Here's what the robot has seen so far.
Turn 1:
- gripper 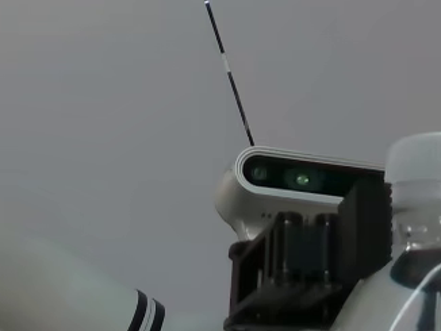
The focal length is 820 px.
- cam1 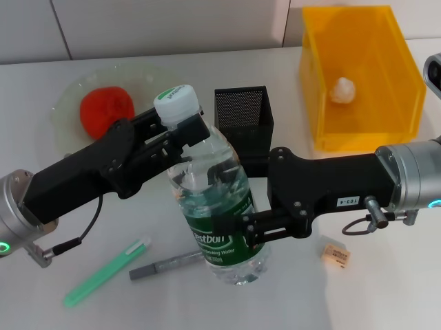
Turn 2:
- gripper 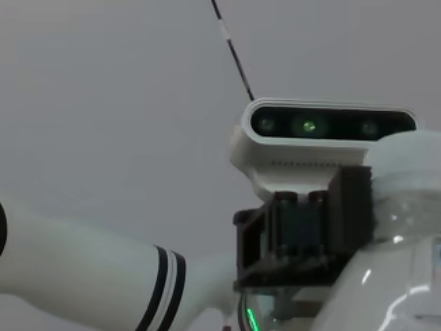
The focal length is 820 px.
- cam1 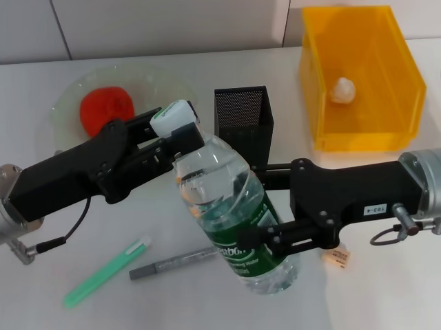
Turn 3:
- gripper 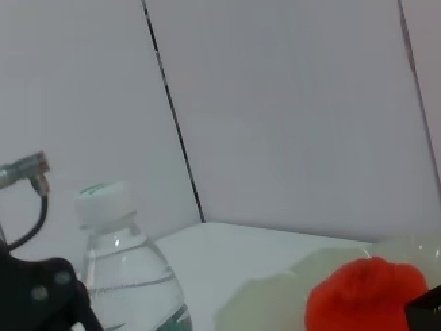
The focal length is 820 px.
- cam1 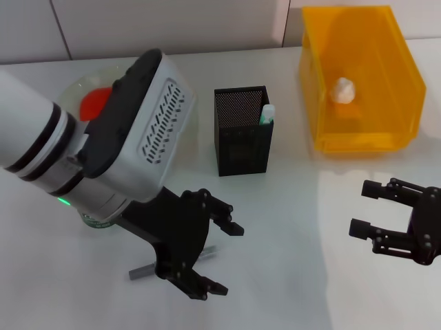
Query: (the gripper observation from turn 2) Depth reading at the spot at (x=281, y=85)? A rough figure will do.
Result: 82 centimeters
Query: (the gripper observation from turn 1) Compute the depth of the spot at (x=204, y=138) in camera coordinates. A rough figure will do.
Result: 81 centimeters
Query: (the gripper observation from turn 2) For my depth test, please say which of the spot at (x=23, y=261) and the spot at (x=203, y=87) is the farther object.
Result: the spot at (x=203, y=87)
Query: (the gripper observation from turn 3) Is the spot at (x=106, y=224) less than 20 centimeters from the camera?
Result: no
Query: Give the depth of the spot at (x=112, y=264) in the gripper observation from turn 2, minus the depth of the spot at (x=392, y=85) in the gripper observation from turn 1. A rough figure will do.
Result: -38 centimeters
